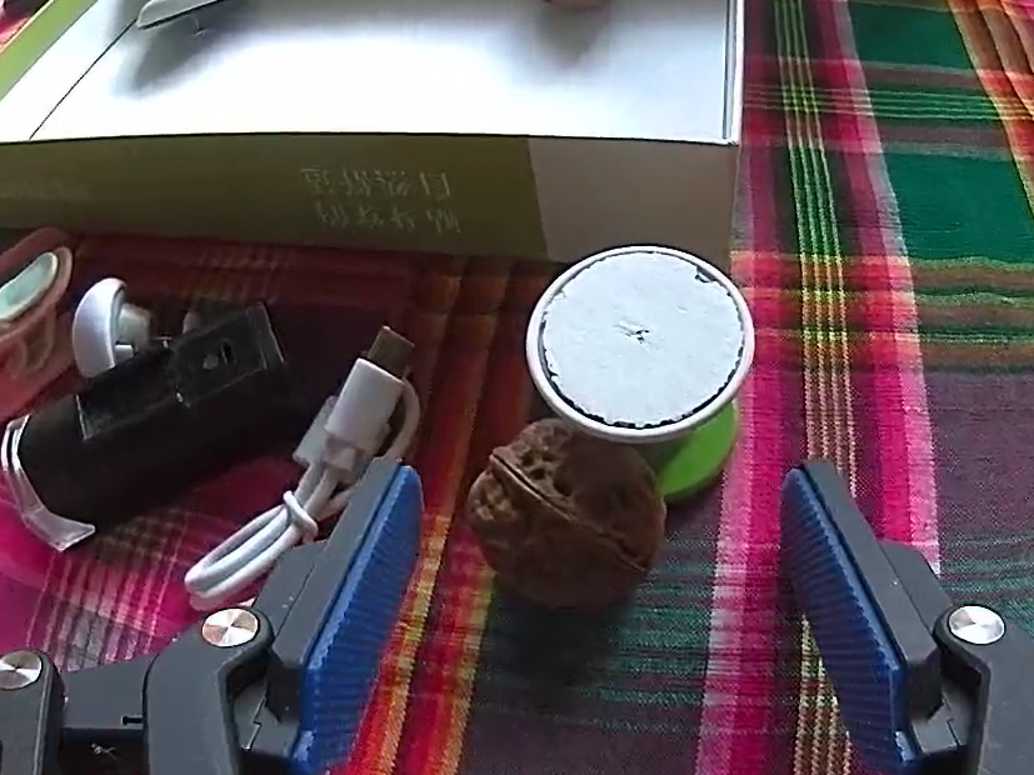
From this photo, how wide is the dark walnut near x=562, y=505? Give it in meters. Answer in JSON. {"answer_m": 0.029}
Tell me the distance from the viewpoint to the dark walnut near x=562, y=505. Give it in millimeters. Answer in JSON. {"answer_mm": 105}
